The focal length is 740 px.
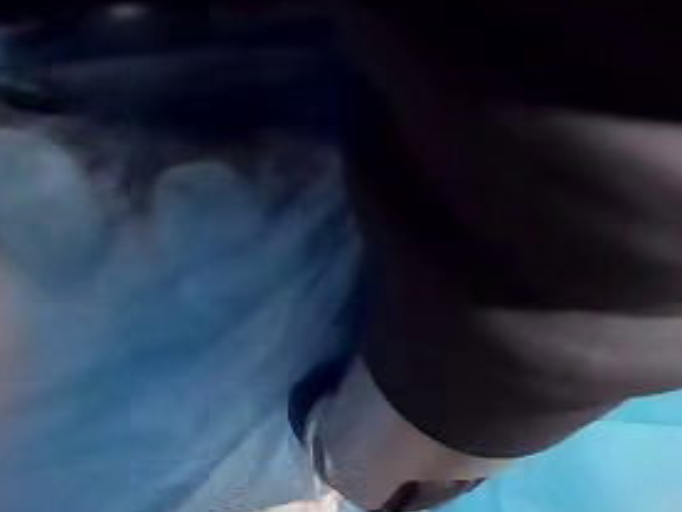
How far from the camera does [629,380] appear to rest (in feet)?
0.27

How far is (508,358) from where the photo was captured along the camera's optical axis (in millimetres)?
81

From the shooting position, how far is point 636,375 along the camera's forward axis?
0.272 ft

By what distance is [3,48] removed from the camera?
110mm

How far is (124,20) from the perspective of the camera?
0.11 metres

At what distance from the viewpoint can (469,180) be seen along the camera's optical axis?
6.8cm

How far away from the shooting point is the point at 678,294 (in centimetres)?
7.1

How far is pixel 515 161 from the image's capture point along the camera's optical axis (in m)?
0.06

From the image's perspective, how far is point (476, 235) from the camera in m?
0.07

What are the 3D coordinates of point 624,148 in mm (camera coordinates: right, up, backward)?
(22, 8, -59)
